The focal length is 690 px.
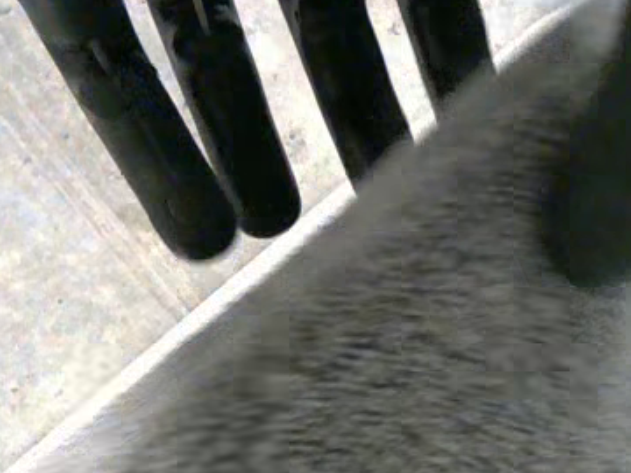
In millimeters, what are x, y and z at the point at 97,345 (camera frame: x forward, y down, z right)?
(673, 104, -203)

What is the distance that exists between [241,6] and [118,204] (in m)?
0.252

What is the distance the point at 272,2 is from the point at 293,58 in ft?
0.208

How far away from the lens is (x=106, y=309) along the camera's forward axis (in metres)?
0.679

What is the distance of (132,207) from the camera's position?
697 mm

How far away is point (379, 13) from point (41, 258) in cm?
47.3

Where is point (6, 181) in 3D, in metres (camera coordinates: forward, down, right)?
(0.650, -0.048, -0.272)

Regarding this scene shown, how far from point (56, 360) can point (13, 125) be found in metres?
0.215

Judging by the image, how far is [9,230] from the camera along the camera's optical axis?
648 mm

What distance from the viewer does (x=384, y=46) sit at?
84.0 centimetres

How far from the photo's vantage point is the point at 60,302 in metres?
0.662

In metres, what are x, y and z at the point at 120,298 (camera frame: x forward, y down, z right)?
(0.685, 0.060, -0.185)

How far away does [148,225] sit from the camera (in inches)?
27.65

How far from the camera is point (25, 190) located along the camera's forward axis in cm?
65.7

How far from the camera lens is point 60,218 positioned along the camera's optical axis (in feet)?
2.189

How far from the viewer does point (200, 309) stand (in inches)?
27.97
